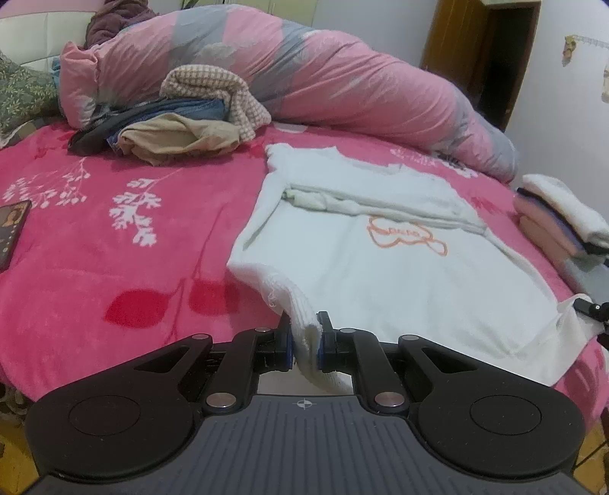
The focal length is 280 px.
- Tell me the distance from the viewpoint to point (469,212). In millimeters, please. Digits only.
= 521
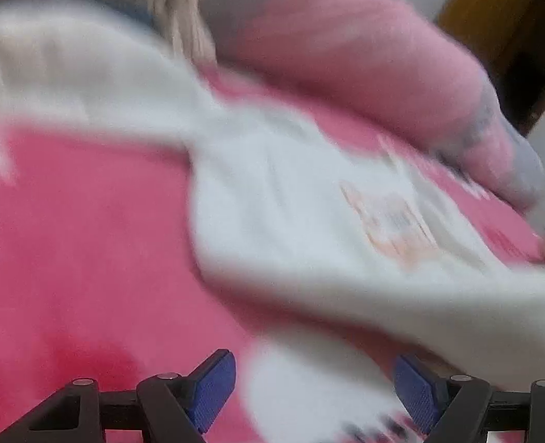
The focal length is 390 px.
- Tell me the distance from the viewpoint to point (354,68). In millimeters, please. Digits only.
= 678
